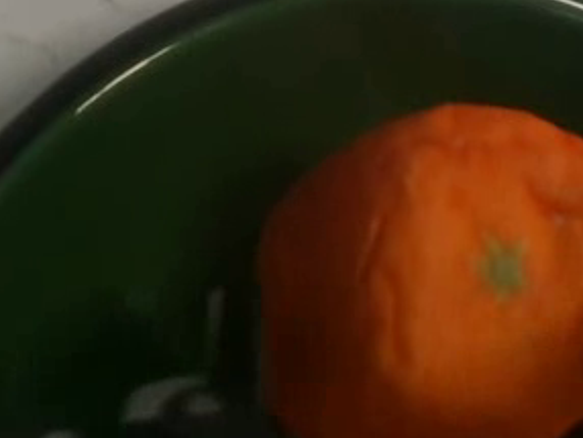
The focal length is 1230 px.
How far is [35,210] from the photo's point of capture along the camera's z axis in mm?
198

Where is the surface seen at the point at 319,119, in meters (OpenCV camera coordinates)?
(0.005, -0.019, 0.233)

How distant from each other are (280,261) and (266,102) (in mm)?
30

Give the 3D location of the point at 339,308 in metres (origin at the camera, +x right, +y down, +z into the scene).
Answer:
(0.007, 0.014, 0.197)

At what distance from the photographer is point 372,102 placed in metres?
0.237

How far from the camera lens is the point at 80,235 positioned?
209 millimetres

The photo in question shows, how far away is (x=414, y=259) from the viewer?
0.192 meters

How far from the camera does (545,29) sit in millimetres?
239

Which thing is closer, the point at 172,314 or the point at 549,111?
the point at 172,314

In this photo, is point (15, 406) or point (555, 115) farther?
point (555, 115)

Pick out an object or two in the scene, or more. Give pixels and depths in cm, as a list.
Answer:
- green plate (86, 243): 21.0 cm
- orange (455, 243): 19.5 cm

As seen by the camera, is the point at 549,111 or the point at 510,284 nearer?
the point at 510,284

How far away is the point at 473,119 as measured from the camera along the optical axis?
0.667 feet

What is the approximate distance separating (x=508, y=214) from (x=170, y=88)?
6.0 centimetres

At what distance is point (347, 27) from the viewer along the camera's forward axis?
0.736ft

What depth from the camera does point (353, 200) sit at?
7.89 inches

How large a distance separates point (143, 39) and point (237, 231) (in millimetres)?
44

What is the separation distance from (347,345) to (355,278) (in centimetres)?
1.0
